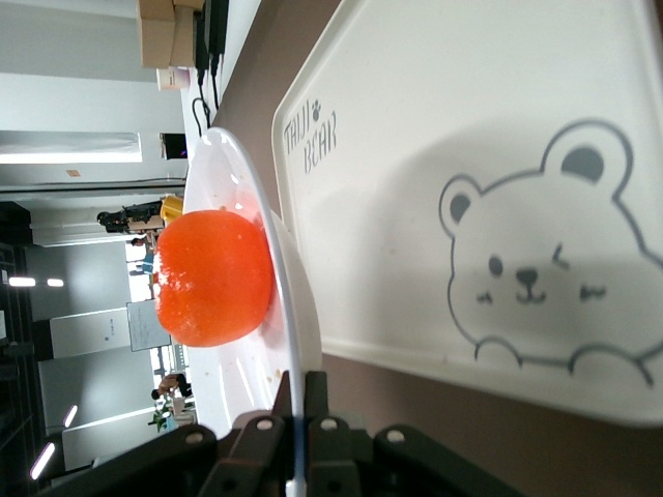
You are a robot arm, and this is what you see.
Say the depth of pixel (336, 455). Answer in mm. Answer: 103 millimetres
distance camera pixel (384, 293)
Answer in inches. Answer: 11.8 inches
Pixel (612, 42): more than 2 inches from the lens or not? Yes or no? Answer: Yes
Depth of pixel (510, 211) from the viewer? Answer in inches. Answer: 7.4 inches
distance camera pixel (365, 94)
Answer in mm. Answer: 293 millimetres
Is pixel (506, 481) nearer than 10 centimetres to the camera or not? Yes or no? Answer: No
